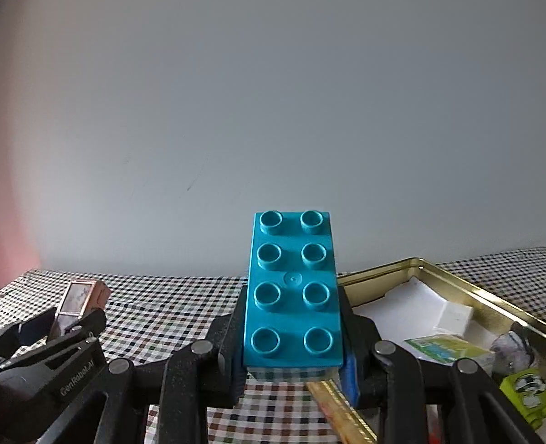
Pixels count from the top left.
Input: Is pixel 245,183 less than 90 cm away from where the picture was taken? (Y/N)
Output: Y
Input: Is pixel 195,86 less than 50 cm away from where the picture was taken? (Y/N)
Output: Y
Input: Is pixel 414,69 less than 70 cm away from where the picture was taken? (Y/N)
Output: Y
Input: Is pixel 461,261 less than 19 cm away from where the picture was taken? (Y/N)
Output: N
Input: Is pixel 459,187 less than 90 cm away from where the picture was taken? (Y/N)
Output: Y
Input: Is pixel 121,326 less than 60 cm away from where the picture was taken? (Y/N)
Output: Y
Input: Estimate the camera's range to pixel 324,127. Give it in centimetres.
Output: 35 cm
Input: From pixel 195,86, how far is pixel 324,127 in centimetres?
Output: 18 cm
